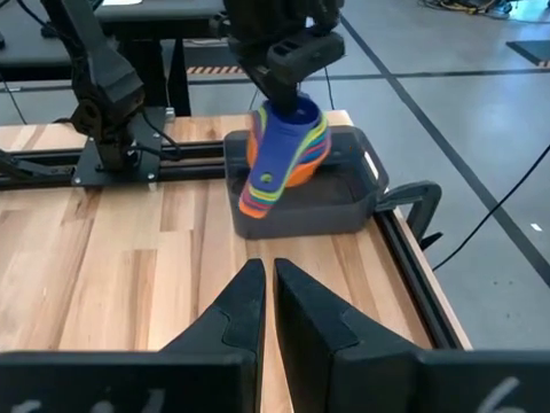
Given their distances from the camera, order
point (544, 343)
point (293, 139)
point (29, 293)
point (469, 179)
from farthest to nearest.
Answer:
point (469, 179)
point (544, 343)
point (29, 293)
point (293, 139)

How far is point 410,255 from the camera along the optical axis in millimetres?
468

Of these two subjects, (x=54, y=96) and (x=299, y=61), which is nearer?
(x=299, y=61)

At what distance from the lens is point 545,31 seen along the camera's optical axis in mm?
3559

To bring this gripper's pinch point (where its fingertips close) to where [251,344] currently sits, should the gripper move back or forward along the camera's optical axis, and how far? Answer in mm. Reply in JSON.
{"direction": "back", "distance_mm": 50}

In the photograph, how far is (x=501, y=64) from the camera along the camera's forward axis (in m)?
3.034

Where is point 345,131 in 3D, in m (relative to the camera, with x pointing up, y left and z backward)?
(0.115, -0.106, -0.584)

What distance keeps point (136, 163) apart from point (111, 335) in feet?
0.863

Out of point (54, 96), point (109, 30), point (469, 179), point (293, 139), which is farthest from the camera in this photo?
point (54, 96)

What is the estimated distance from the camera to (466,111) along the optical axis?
250.1cm

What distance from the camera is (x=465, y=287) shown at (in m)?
1.507

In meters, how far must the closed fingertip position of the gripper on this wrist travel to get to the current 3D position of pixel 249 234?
0.370

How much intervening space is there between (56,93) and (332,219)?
2522 millimetres

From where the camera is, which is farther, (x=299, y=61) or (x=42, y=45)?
(x=42, y=45)

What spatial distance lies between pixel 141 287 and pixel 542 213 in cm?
198.9

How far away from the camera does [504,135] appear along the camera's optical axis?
91.22 inches

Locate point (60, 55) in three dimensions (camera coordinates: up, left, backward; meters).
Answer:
(0.310, 0.441, -0.716)

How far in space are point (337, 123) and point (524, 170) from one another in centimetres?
181.4

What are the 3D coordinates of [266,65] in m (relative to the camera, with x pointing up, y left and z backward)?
(0.125, 0.009, -0.332)

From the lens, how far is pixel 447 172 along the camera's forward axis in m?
2.036

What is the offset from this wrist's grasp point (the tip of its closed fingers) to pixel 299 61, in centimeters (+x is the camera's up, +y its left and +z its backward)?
(13.0, -1.9, -17.6)

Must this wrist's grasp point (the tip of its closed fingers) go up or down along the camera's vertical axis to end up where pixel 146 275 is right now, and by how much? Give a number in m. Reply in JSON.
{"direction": "down", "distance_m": 0.064}

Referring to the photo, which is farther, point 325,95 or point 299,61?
point 325,95

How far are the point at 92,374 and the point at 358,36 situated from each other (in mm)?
3764

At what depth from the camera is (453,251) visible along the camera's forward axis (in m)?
1.624

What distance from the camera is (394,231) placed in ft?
1.633

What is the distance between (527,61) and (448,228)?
218.9cm
